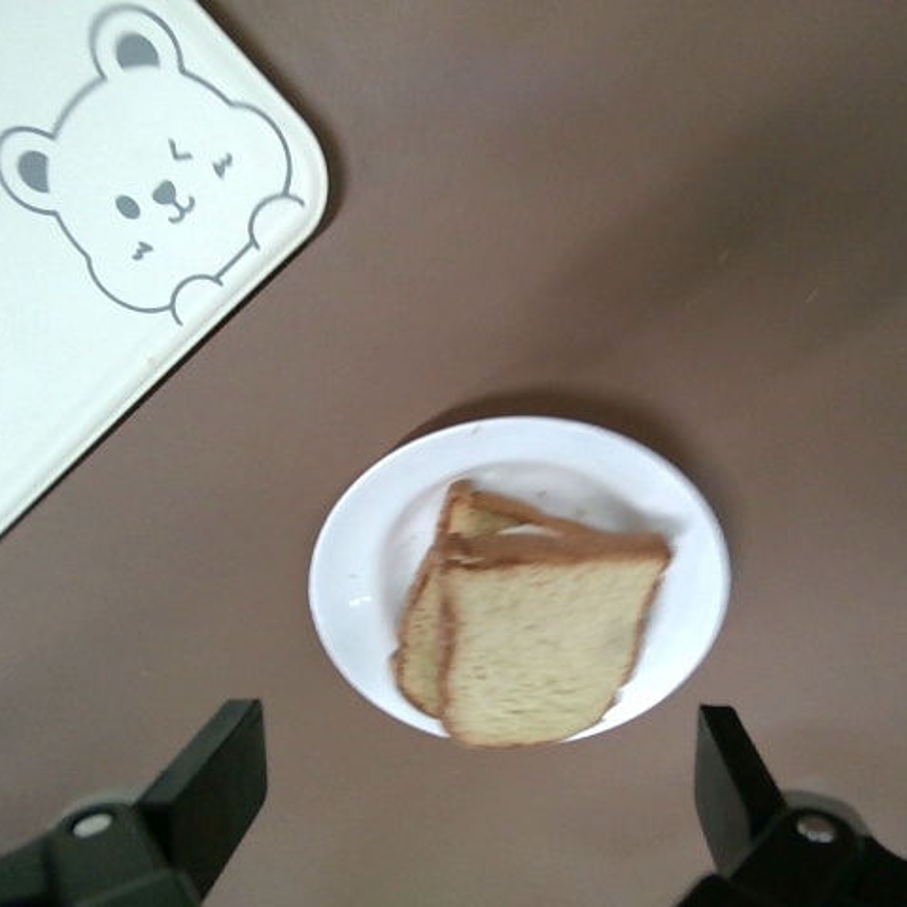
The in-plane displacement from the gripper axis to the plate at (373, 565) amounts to 7.6 cm left and 2.8 cm down.
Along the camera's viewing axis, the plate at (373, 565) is 40.2 cm out.
